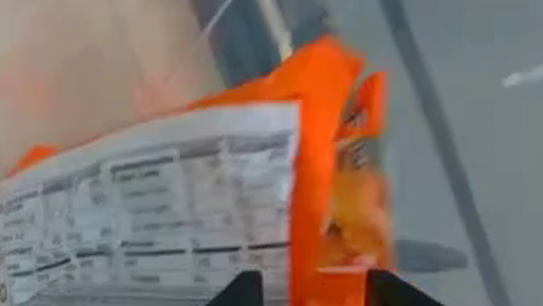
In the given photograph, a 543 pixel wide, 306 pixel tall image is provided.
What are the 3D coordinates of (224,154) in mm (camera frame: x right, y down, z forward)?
(-11, 1, 127)

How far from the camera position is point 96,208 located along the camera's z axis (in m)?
0.145

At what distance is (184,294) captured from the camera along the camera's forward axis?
0.129 meters

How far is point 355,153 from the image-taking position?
13.2 cm

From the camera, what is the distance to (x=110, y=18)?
0.788ft

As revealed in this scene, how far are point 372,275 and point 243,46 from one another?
0.186 m

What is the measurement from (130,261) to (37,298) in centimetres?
3.6

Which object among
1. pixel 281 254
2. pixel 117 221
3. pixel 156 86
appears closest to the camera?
pixel 281 254

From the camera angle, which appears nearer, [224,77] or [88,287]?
[88,287]

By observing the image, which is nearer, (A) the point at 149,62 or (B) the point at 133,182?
(B) the point at 133,182

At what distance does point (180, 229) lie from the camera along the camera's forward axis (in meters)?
0.131

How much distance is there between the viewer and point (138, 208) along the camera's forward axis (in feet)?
0.451

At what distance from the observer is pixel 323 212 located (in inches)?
4.78

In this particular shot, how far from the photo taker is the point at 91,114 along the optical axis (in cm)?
22.8

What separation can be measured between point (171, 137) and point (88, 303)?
0.161ft

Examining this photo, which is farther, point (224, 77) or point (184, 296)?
point (224, 77)

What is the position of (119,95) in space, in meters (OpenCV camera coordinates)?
(-0.063, -0.023, 0.236)

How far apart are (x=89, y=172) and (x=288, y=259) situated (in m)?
0.062

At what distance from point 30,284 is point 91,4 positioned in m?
0.127

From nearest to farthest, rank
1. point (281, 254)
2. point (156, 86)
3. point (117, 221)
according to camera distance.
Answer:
point (281, 254), point (117, 221), point (156, 86)

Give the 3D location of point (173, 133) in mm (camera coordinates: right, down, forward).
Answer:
(-23, -4, 134)

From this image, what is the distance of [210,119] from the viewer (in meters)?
0.129

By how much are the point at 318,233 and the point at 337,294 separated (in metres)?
0.014
